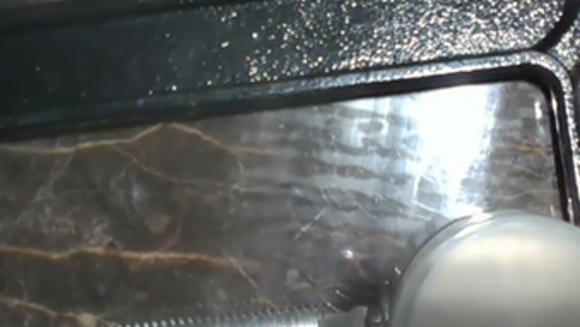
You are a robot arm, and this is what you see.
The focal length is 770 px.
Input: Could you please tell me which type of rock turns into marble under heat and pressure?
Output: Limestone
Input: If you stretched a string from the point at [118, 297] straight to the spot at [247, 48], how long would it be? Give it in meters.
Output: 0.101m.
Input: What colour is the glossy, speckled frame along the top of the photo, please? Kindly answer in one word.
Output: Black
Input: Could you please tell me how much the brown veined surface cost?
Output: Sorry, the photo can't show that.
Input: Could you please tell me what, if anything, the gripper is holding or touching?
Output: I can't tell for certain, as no gripper fingers are clearly visible in this close-up view.
